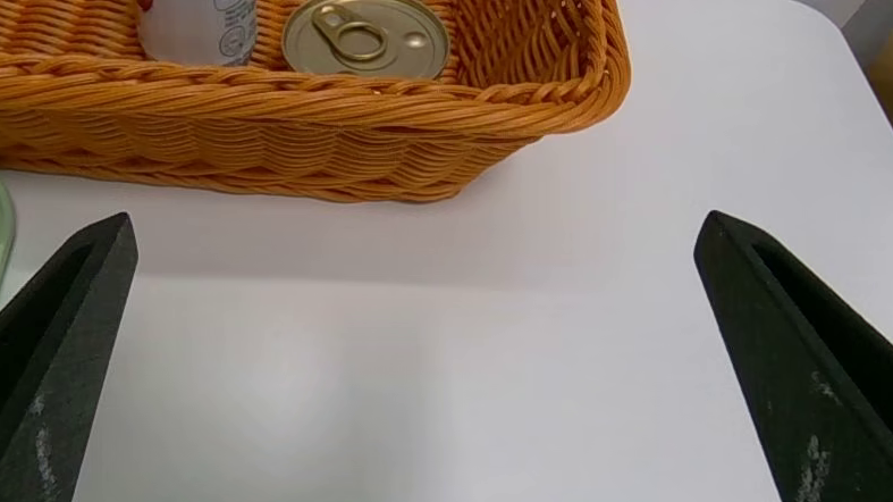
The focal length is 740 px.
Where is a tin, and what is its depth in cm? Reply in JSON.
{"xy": [361, 32], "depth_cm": 30.4}
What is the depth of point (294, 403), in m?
0.267
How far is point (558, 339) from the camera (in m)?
0.295
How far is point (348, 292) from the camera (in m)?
0.298
